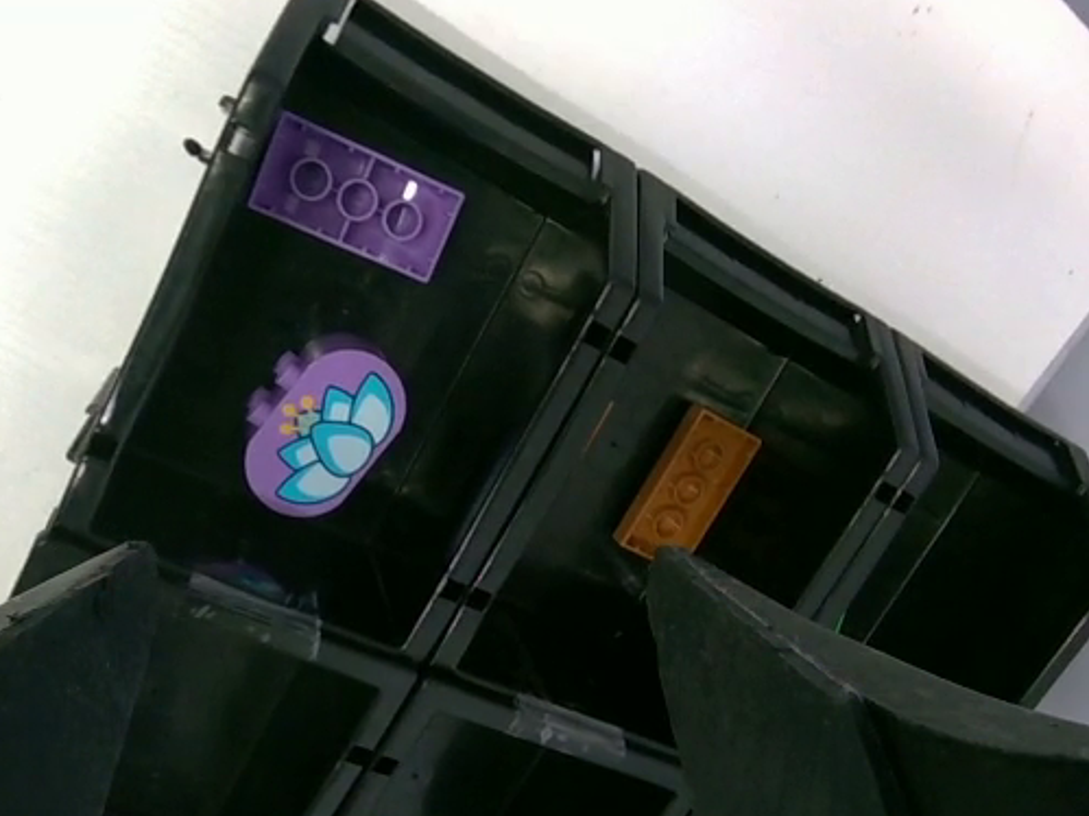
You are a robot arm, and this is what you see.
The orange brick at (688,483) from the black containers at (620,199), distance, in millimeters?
131 mm
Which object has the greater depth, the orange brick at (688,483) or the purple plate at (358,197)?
The orange brick
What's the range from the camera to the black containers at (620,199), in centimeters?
26.8 cm
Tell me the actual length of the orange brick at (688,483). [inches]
2.6 in
